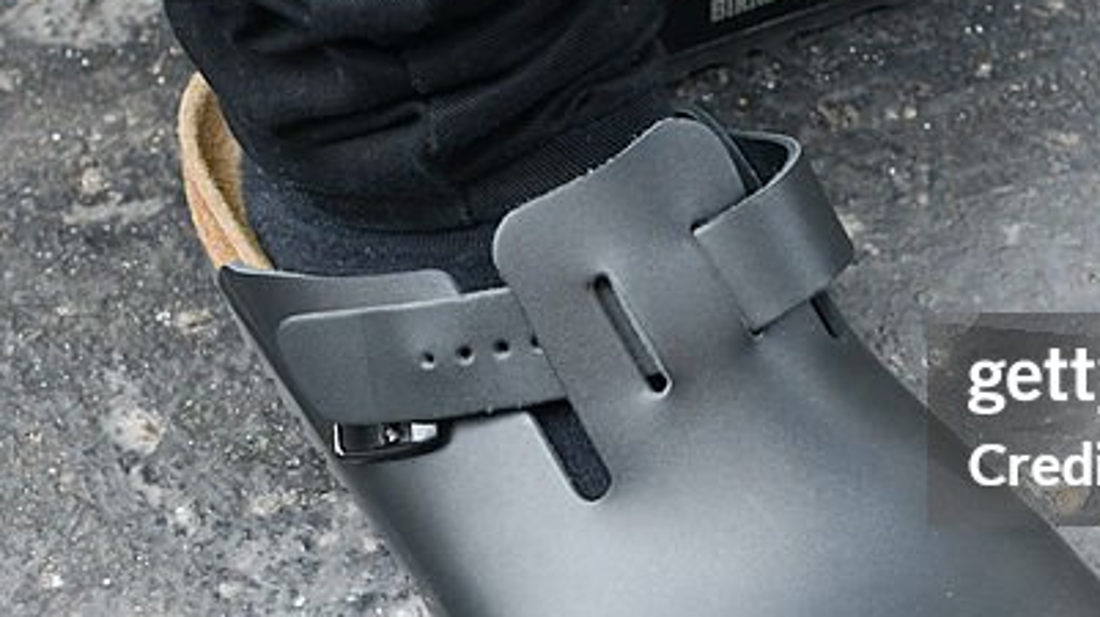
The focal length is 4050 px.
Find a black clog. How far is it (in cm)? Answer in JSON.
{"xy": [725, 541], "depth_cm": 77.5}
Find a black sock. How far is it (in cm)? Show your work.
Position in the image: (434, 242)
Opposite edges: (267, 253), (670, 108)
Size in the image = sqrt((670 - 267)^2 + (253 - 108)^2) = 428 px
Real size ≈ 8.6 cm
Depth = focal length * real size / size in the image = 4050 * 8.6 / 428 = 81.4 cm
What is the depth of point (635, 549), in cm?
77.9
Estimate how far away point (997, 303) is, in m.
0.890
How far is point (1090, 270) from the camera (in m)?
0.896
